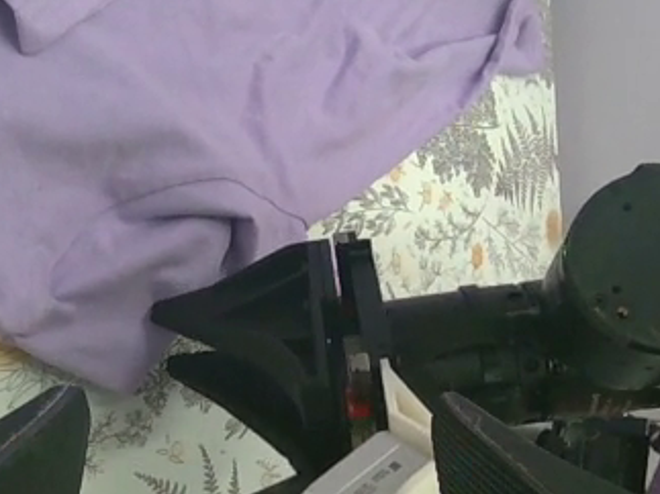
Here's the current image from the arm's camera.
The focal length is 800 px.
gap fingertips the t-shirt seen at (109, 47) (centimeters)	25.4
